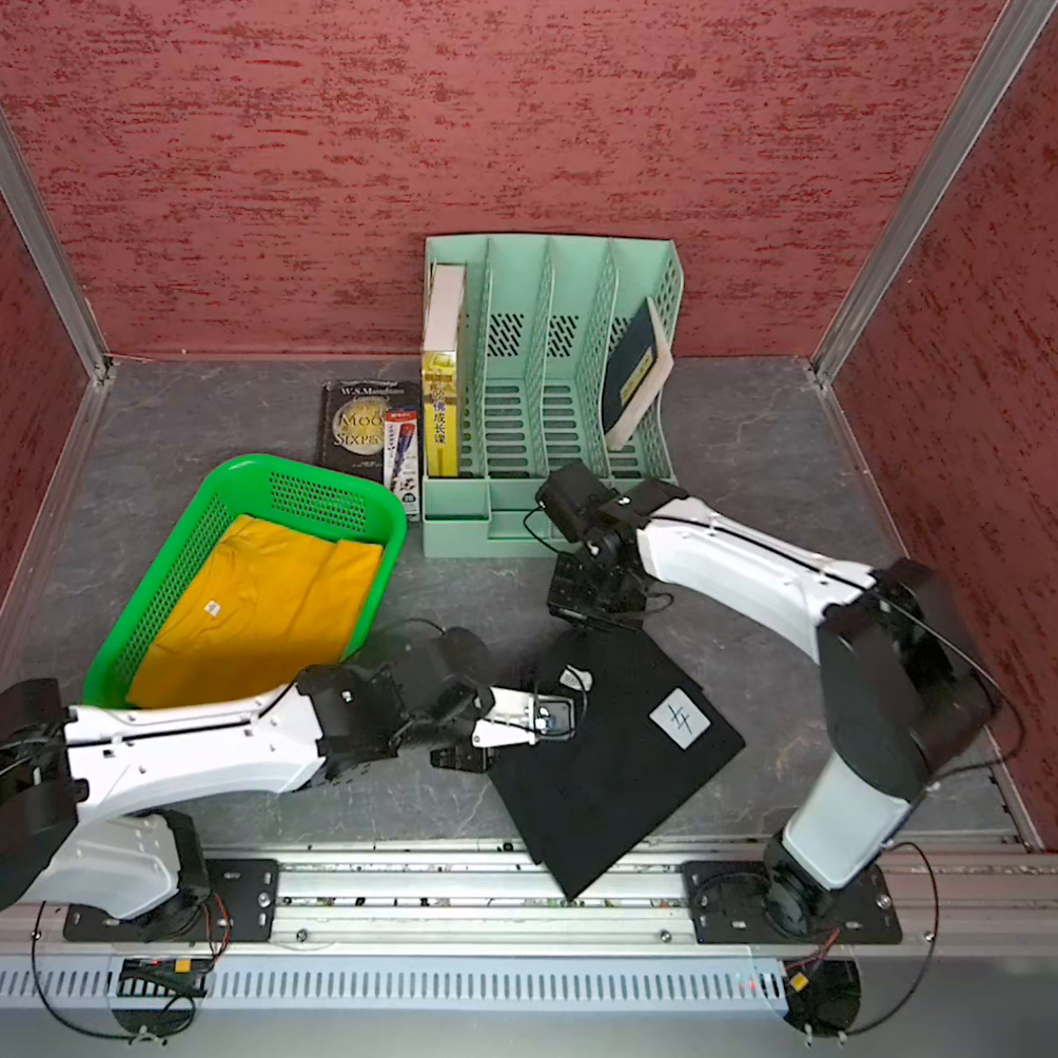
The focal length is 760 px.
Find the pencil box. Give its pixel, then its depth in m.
(402, 430), 1.093 m
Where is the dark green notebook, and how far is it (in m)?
(634, 370), 1.042 m
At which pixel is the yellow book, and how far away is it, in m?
(441, 347), 0.871 m
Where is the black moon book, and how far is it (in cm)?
(353, 410), 114.0 cm
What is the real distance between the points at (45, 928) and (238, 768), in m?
0.41
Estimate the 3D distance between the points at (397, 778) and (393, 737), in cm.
27.0
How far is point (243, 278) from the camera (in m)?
1.15
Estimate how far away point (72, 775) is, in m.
0.44
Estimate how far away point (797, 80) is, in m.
0.91
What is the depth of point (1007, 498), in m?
0.89
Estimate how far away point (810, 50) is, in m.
0.89
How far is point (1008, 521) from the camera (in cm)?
88.7
